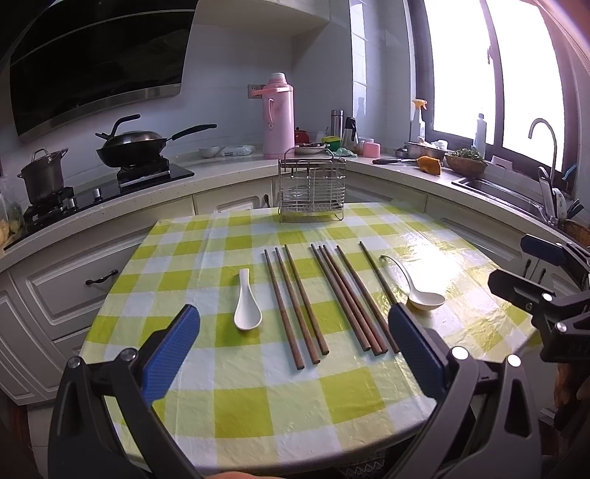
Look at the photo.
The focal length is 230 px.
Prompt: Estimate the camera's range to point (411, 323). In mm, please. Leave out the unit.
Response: 87

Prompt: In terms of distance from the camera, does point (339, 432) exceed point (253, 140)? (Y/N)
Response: N

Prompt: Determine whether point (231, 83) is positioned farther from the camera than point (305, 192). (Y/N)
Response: Y

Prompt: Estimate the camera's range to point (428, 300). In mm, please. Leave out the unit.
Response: 291

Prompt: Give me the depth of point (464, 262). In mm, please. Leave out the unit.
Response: 392

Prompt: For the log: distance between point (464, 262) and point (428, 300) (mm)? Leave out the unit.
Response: 202

